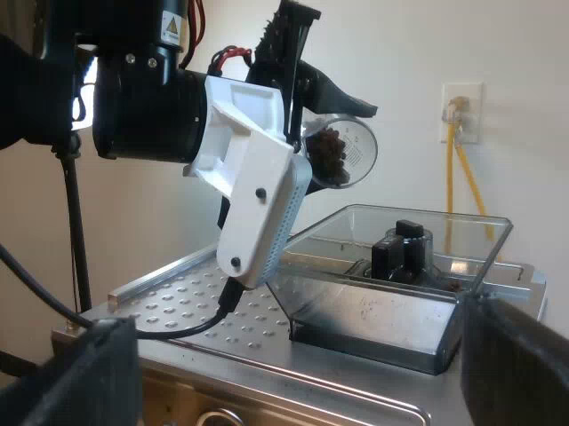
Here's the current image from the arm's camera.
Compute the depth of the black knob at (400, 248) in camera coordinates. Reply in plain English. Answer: The black knob at (400, 248) lies at roughly 40.1cm from the camera.
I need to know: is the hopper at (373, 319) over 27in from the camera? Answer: Nope.
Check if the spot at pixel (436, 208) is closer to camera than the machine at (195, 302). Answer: Nope.
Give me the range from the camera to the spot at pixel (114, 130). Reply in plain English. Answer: The spot at pixel (114, 130) sits 30.2cm from the camera.
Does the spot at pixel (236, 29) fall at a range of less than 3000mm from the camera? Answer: Yep.
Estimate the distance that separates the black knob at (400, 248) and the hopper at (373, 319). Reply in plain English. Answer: Between the black knob at (400, 248) and the hopper at (373, 319), the distance is 9.6cm.
